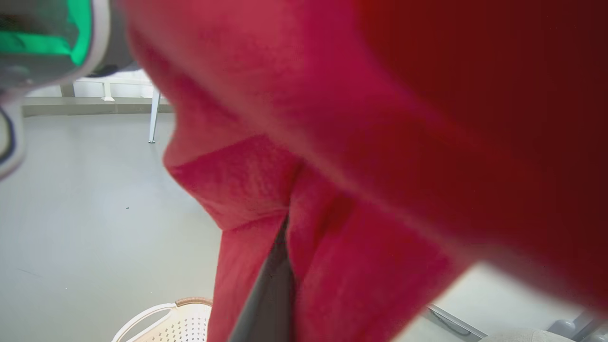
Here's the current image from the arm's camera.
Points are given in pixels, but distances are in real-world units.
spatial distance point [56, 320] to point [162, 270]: 23 cm
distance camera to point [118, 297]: 56 cm
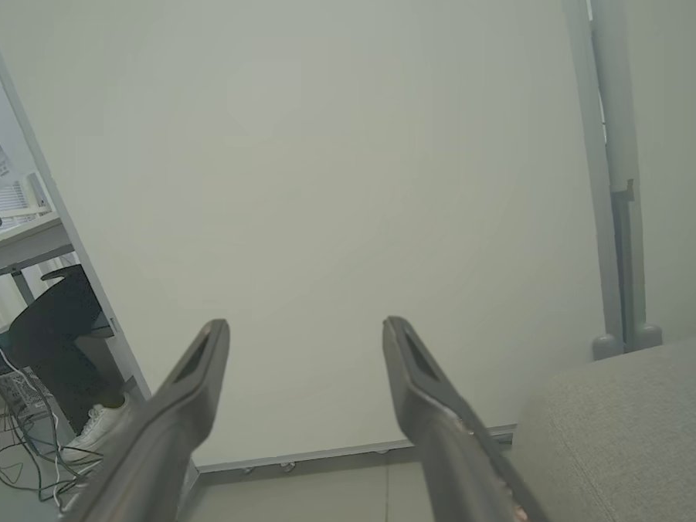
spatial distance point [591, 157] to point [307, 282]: 52 cm
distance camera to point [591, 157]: 66 cm
